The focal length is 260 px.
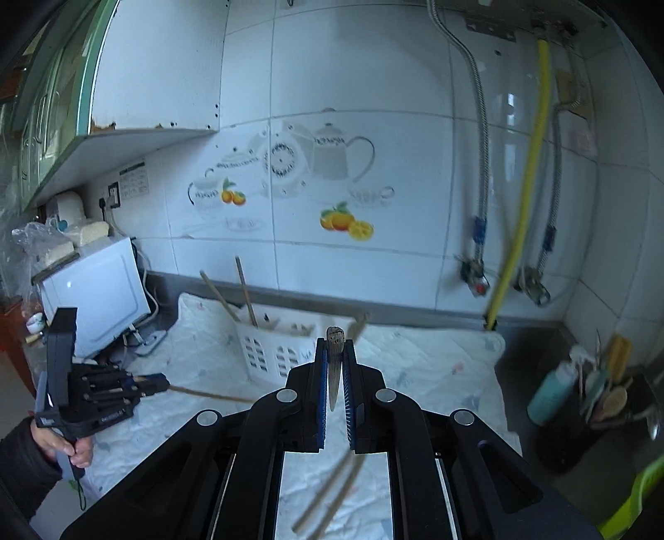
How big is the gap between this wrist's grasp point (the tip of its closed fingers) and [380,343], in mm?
394

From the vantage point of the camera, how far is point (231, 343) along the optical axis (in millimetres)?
555

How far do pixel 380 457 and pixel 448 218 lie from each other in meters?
0.405

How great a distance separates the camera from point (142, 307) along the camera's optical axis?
60.7 centimetres

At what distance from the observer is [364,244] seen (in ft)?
1.535

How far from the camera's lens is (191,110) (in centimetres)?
34.6

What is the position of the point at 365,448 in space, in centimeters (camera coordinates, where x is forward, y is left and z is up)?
(6.4, -1.0, -4.9)

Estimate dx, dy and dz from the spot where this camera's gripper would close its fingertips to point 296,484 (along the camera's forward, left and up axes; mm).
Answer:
(141, 49, -244)

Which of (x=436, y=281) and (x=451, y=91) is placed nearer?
(x=451, y=91)

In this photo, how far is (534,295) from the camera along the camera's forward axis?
13.53 inches

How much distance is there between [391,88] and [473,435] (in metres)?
0.470

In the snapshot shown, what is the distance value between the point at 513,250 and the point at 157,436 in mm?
701

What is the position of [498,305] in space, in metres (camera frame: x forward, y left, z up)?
(0.419, -0.326, -0.044)

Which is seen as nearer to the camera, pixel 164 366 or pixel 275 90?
pixel 275 90

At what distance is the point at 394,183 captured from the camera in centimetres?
40.7

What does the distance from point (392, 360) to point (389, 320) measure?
0.283 feet

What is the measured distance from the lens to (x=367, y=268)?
48.6 cm

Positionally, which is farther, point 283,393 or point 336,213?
point 336,213

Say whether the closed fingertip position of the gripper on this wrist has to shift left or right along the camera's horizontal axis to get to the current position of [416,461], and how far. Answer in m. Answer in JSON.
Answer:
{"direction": "right", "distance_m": 0.019}

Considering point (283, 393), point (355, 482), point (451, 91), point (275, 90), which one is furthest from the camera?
point (275, 90)

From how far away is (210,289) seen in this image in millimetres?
594

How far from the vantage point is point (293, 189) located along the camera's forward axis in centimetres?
45.8

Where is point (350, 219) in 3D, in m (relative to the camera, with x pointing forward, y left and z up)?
(0.455, -0.035, 0.115)

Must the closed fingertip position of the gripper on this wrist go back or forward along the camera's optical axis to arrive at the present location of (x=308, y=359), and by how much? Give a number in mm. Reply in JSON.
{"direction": "forward", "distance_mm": 249}

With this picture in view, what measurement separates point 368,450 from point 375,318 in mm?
444

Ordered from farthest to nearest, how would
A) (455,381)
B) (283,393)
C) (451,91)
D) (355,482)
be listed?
(455,381) → (451,91) → (355,482) → (283,393)

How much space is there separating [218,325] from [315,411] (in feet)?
1.962
